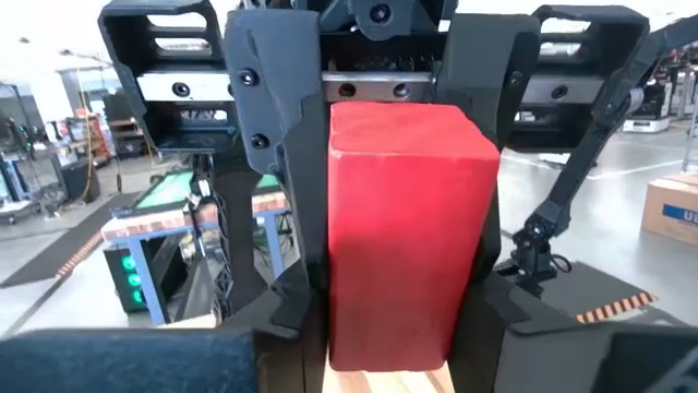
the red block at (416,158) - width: 30 mm
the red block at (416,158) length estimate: 65 mm
